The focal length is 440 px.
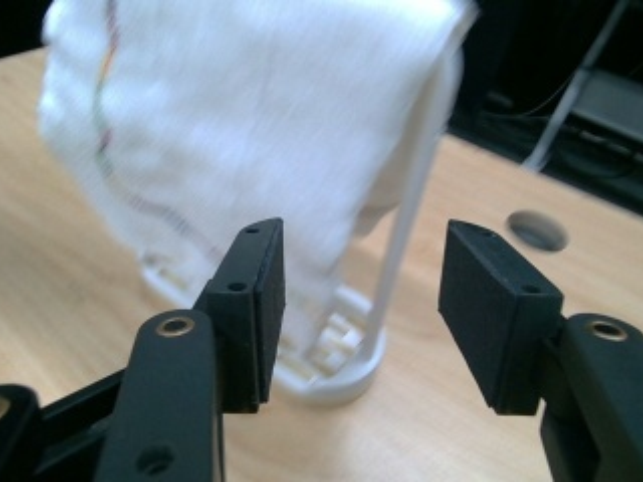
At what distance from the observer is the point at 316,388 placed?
219mm

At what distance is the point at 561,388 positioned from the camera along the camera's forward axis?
6.8 centimetres

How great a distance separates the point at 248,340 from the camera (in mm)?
74

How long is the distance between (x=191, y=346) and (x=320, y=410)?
18.5 centimetres

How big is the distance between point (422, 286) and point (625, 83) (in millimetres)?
1425

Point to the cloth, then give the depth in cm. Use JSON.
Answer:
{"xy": [246, 129], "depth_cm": 15.3}

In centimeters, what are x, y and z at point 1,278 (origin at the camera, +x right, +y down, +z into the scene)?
(-19.9, 2.3, 27.2)

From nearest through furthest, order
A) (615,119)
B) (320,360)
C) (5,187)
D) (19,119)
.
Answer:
(320,360) < (5,187) < (19,119) < (615,119)

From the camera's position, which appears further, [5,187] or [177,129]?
[5,187]

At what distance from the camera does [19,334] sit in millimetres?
247

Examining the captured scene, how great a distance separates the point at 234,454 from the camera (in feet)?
0.696

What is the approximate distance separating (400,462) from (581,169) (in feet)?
5.688

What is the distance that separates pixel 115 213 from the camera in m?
0.200

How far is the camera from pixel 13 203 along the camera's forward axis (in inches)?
12.54

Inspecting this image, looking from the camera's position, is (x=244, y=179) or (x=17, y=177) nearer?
(x=244, y=179)

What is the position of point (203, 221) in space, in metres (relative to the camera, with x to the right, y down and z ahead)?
(-0.048, -0.008, 0.179)

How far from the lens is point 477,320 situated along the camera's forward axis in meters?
0.087

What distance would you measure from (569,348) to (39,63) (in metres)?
0.571
